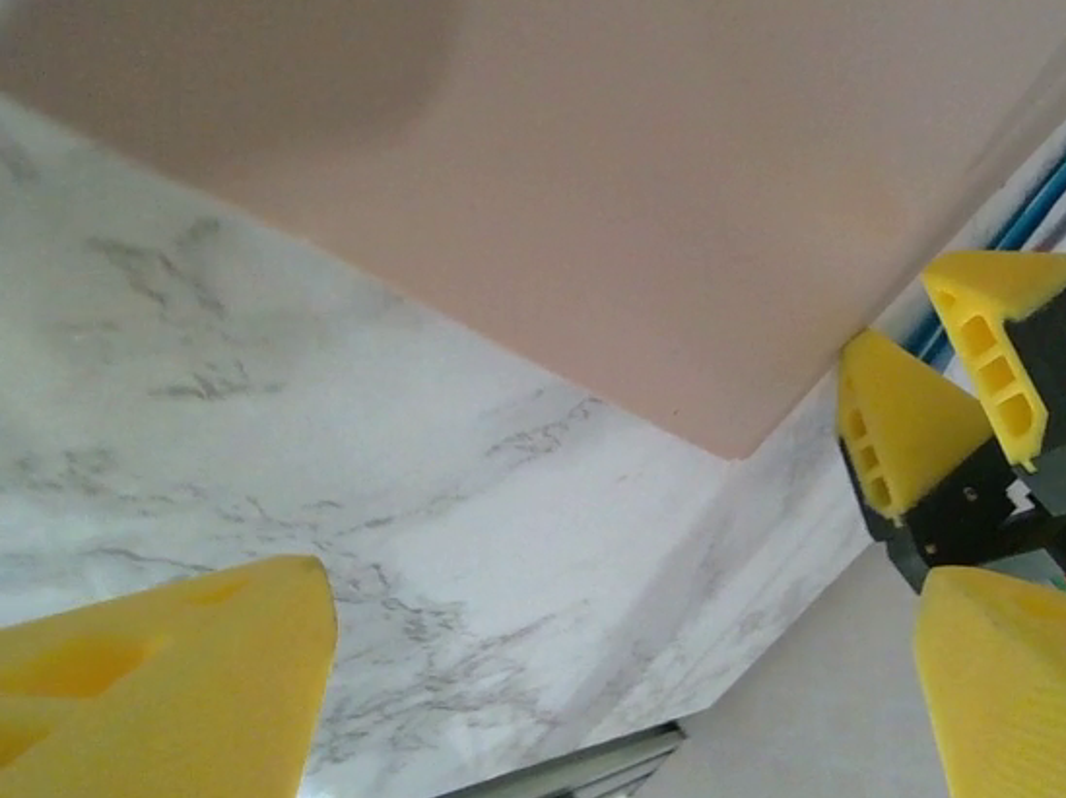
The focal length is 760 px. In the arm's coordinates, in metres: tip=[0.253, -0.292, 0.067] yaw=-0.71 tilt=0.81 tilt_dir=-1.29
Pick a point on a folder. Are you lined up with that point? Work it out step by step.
Folder: at (585, 136)
Where the gripper would land if it went straight down: (397, 338)
Gap right in the picture ≈ 0.039 m
Gap up in the picture ≈ 0.020 m
Picture right, in the arm's axes = (cos(yaw), sin(yaw)) = (cos(-0.71), sin(-0.71)) = (0.758, -0.652)
Picture up, in the arm's axes = (-sin(yaw), cos(yaw)) = (0.652, 0.758)
Move = gap right × picture right + gap up × picture up = 0.039 × (0.758, -0.652) + 0.020 × (0.652, 0.758) = (0.043, -0.010) m
Goal = tip + move = (0.253, -0.292) + (0.043, -0.010) = (0.296, -0.302) m
Length of the move = √(0.043² + (-0.010)²) = 0.044 m
Lined up (within 0.02 m)? 0.044 ≥ 0.02, so no
